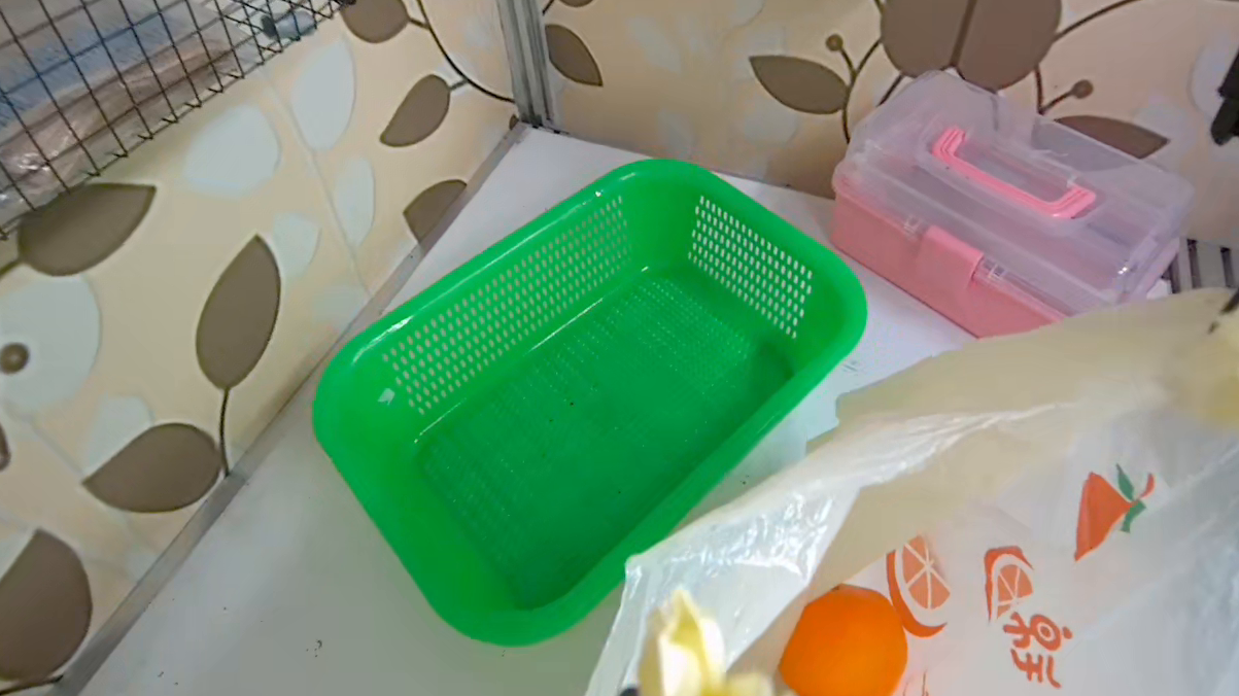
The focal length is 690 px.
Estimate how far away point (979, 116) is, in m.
0.608
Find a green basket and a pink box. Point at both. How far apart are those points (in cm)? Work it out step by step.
Green basket: at (527, 283), depth ≈ 58.9 cm
Pink box: at (1008, 221), depth ≈ 55.0 cm
Offset across the image ≈ 39.4 cm
Depth offset = 58.9 - 55.0 = 3.9 cm
Straight-line distance = sqrt(offset across the image^2 + depth offset^2) = sqrt(39.4^2 + 3.9^2) = 39.6 cm
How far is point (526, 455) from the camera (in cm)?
55.9
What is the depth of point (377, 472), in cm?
47.8
